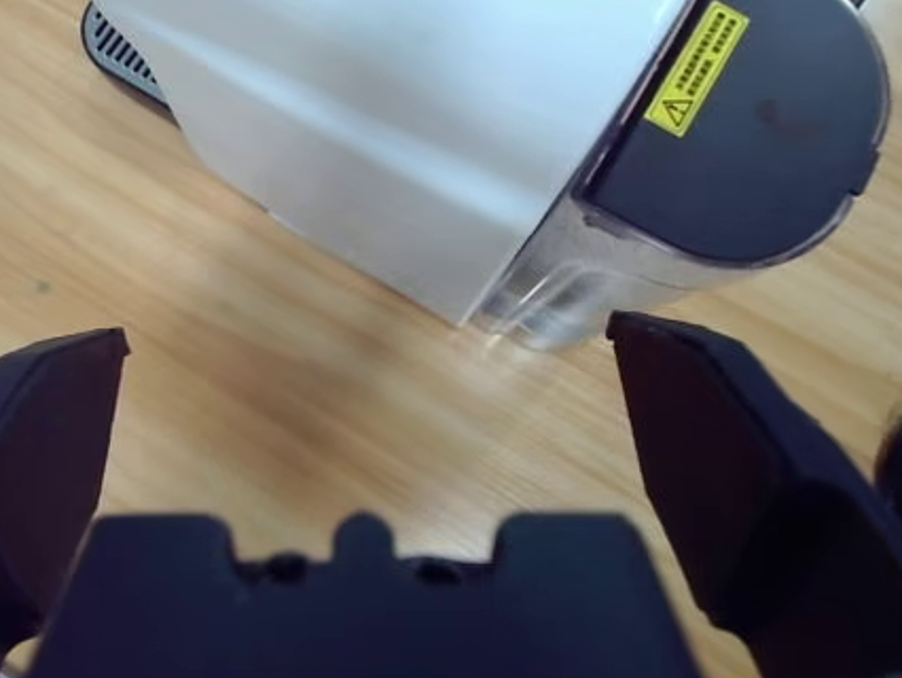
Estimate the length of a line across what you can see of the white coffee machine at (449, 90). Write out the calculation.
True span ≈ 26.3 cm
Edges: (164, 90), (888, 90)
Span in pixels = 888 - 164 = 724 px
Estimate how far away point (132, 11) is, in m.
0.233
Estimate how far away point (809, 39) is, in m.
0.185
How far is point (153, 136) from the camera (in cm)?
35.9
